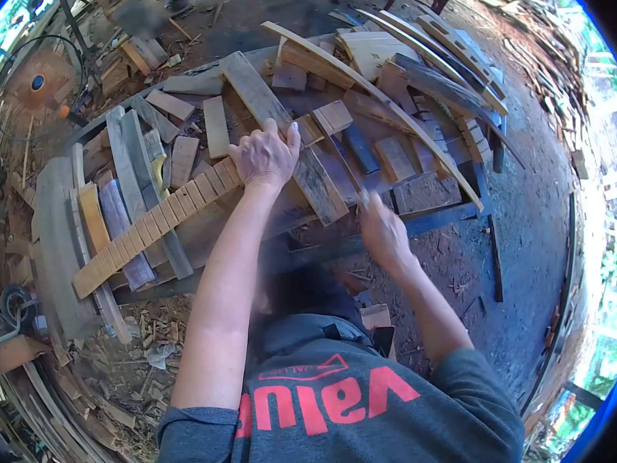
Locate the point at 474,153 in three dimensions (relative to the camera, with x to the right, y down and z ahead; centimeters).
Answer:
(40.4, -18.7, 44.8)

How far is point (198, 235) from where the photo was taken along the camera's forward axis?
41.0cm

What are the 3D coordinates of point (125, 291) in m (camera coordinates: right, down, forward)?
(-0.405, 0.135, 0.400)

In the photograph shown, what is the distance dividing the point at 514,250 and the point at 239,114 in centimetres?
181.3

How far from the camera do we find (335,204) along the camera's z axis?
408 mm

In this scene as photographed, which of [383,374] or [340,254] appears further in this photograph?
[340,254]

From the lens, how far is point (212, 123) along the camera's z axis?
396 millimetres

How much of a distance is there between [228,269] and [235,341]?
8.5 centimetres

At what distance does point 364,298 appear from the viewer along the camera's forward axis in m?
0.683

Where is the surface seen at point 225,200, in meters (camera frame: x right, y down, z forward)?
(-0.152, -0.057, 0.414)

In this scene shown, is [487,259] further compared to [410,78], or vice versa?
[487,259]

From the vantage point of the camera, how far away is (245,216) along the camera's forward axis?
0.296 metres

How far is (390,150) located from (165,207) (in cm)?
41.9

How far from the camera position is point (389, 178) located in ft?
1.468

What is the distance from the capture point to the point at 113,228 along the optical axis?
0.350m

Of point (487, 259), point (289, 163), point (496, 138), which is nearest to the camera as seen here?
point (289, 163)

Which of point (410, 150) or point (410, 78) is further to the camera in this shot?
point (410, 150)

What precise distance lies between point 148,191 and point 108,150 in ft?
0.688

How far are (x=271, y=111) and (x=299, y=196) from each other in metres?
0.166

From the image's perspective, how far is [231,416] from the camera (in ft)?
0.546

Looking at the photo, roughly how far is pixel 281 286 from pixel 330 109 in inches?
14.23

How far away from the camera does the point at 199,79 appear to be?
392 mm

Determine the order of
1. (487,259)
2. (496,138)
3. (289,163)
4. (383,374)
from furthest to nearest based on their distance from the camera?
(487,259) > (496,138) > (289,163) > (383,374)
